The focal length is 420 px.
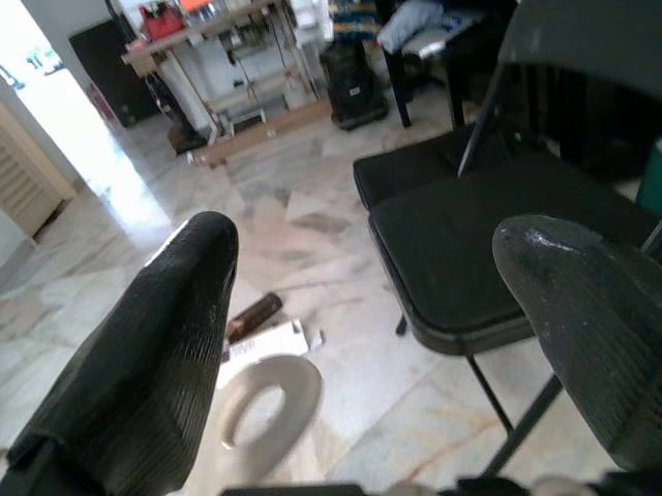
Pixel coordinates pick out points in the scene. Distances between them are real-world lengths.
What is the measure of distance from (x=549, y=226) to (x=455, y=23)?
56.34 inches

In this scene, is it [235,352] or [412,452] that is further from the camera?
[235,352]

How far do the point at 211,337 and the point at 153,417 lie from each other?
0.017 m

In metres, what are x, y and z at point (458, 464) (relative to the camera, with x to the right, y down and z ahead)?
(0.242, 0.422, 0.791)

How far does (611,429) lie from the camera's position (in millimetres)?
72

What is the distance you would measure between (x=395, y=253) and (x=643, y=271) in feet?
2.046

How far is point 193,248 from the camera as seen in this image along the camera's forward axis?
0.079m

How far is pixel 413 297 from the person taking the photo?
59.2 centimetres

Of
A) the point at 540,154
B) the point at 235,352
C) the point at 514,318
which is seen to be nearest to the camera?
the point at 514,318

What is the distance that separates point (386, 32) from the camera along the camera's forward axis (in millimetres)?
1556

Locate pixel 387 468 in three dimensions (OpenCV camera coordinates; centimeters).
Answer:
(11.1, 44.9, 82.6)

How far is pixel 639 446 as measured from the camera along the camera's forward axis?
0.069m

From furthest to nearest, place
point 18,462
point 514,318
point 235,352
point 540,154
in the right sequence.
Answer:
point 235,352 → point 540,154 → point 514,318 → point 18,462

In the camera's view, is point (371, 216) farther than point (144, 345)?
Yes

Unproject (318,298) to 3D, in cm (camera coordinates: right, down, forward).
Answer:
(-4.1, 17.1, 129.1)

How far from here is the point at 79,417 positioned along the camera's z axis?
6.2 cm

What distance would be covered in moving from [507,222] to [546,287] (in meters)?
0.020

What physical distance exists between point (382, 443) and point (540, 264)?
889mm

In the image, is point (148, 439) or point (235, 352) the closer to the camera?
point (148, 439)

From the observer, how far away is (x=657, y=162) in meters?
0.878

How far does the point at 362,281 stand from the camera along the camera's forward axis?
128.1 cm

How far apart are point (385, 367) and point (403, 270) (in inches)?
17.67

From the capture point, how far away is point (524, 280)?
0.091 metres
